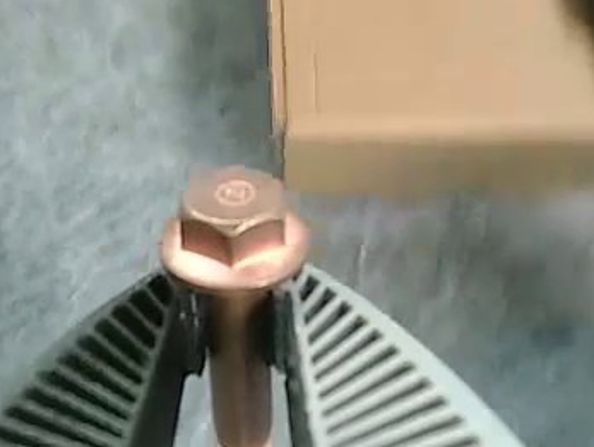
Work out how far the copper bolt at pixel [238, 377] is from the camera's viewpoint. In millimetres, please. 125 millimetres
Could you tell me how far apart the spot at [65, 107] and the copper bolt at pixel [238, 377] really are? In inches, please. 7.3 inches
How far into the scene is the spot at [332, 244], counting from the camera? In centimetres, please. 26.3 centimetres
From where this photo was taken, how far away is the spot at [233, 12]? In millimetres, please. 292 millimetres
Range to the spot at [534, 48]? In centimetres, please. 28.1 centimetres
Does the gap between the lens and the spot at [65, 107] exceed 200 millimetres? Yes
